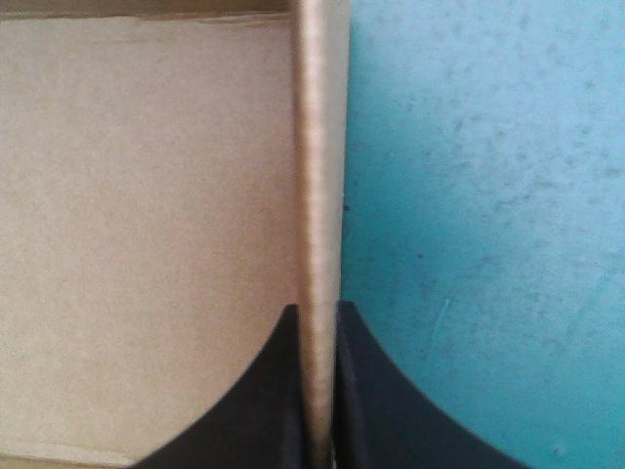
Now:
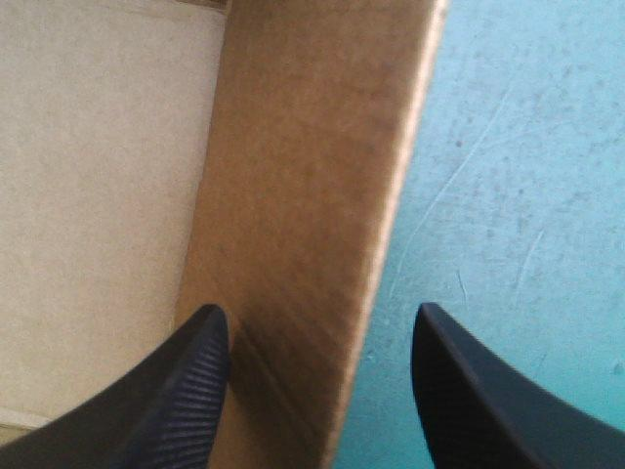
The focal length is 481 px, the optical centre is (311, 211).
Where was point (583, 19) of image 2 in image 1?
[473, 65]
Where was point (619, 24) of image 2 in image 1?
[518, 66]
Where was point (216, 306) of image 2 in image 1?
on the gripper
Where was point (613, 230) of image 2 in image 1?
[535, 297]
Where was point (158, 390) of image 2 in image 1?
on the gripper
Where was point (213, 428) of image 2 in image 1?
on the gripper
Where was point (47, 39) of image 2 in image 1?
out of view
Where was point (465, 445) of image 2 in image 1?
on the gripper
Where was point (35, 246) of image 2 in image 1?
out of view
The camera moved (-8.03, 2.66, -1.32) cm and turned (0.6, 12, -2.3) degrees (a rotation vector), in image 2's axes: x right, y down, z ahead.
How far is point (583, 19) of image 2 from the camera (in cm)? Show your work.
Same point in image 1: (473, 65)
Lens distortion: small
Corrected for the turn = (473, 65) rotated by (-0.6, -12, 2.3) degrees = (372, 82)
Disparity in x = 372 − 583 = -211 px
Pixels from centre = 372 − 311 = 61 px
Depth = (focal length × move right − pixels from centre × move ahead) ÷ disparity = (481 × (-8.03) − 61 × (-1.32)) ÷ (-211) = (-3862.43 − (-80.52)) ÷ (-211) = -3781.91 ÷ (-211) = 17.9 cm
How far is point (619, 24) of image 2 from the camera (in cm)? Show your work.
Same point in image 1: (518, 66)
Lens distortion: small
Corrected for the turn = (518, 66) rotated by (-0.6, -12, 2.3) degrees = (412, 87)
Disparity in x = 412 − 619 = -207 px
Pixels from centre = 412 − 311 = 101 px
Depth = (focal length × move right − pixels from centre × move ahead) ÷ disparity = (481 × (-8.03) − 101 × (-1.32)) ÷ (-207) = (-3862.43 − (-133.32)) ÷ (-207) = -3729.11 ÷ (-207) = 18.0 cm
